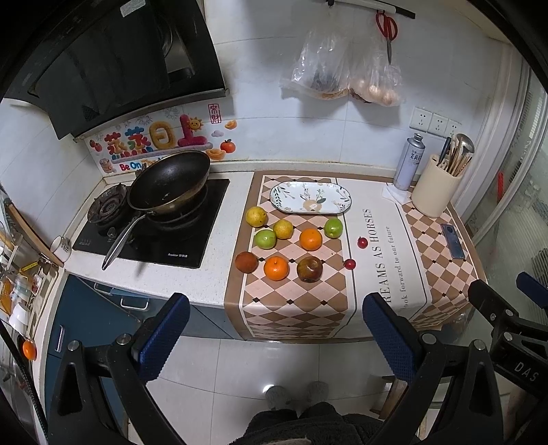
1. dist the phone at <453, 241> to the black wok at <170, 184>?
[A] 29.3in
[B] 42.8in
[B]
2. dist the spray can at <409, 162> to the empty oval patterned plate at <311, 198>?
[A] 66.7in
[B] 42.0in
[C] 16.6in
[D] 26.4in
[C]
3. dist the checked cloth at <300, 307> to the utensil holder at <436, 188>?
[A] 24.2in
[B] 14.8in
[A]
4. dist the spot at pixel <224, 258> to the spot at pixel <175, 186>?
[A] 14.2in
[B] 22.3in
[A]
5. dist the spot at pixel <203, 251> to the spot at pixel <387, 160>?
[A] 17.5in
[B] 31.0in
[B]
